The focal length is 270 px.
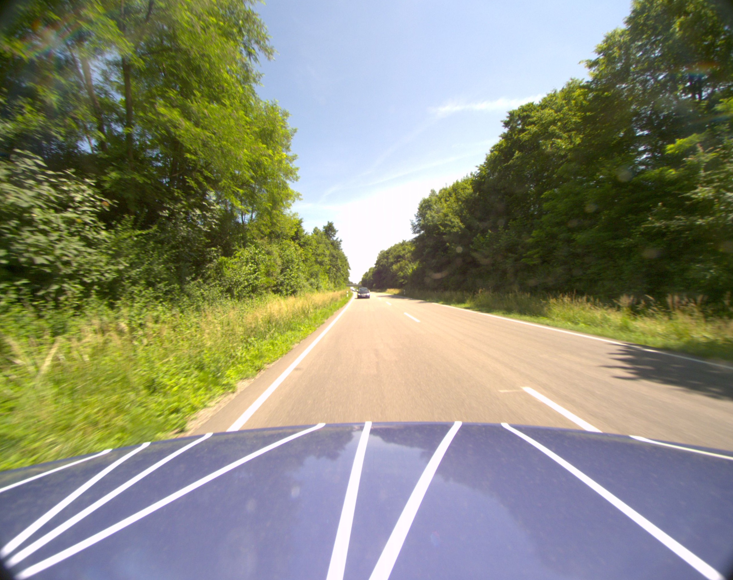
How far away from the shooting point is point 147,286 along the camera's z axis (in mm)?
7180

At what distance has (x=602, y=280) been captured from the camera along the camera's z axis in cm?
1261

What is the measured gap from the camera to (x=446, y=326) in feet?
35.5

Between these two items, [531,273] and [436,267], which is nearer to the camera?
[531,273]

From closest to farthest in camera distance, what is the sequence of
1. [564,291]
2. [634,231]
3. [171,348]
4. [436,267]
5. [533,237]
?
1. [171,348]
2. [634,231]
3. [564,291]
4. [533,237]
5. [436,267]

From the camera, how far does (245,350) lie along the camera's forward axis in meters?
7.28

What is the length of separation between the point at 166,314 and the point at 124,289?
3.47 ft

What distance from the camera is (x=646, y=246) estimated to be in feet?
36.1

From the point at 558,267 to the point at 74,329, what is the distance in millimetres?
21220

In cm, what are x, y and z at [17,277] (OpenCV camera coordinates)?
(-662, -23, 510)

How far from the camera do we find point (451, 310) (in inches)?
695

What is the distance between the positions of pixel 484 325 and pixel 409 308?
876 centimetres

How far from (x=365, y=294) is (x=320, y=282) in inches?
266

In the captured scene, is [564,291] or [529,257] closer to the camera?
[564,291]

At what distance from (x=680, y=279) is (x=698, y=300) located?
3.79 ft

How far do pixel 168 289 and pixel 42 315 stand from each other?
10.5 feet

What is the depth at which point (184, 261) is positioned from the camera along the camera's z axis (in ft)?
28.4

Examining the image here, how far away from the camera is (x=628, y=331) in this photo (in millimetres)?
7572

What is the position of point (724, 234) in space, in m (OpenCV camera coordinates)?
(12.10, -1.87, 8.84)

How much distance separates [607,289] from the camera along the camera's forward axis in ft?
40.0

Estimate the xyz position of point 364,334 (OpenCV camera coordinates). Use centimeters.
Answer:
(-7, 158, 940)

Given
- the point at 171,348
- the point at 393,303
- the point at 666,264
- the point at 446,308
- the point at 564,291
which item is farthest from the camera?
the point at 393,303
